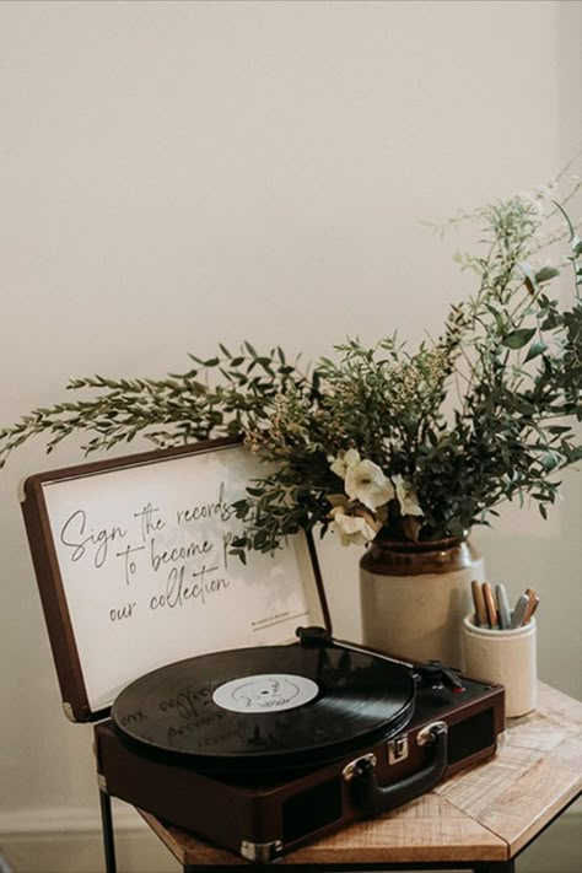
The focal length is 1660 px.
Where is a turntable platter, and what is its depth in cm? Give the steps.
Position in the image: (264, 707)
Opposite edges: (112, 717), (414, 698)
Span in the image = sqrt((414 - 112)^2 + (717 - 698)^2) = 303 px
Physical span: about 29.5 cm
Distance = focal length * physical span / span in the image = 1660 * 29.5 / 303 = 161.6 cm
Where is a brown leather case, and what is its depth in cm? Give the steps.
Position in the image: (305, 790)
Opposite edges: (109, 793), (496, 738)
Span in the image = sqrt((496 - 109)^2 + (793 - 738)^2) = 391 px
Physical span: about 36.6 cm
Distance = focal length * physical span / span in the image = 1660 * 36.6 / 391 = 155.4 cm
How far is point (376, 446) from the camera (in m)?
1.780
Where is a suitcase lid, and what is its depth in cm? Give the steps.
Position in the image: (157, 569)
Opposite edges: (37, 581), (314, 551)
Span in the image = sqrt((314 - 37)^2 + (581 - 551)^2) = 279 px
Physical span: about 30.0 cm
Distance = focal length * physical span / span in the image = 1660 * 30.0 / 279 = 178.5 cm
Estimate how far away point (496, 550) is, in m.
2.149
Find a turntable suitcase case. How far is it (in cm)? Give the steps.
Position in the image: (210, 602)
Opposite edges: (30, 480), (387, 808)
Span in the image = sqrt((387 - 30)^2 + (808 - 480)^2) = 485 px
Physical span: about 50.5 cm
Distance = focal length * physical span / span in the image = 1660 * 50.5 / 485 = 172.8 cm
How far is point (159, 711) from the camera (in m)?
1.625
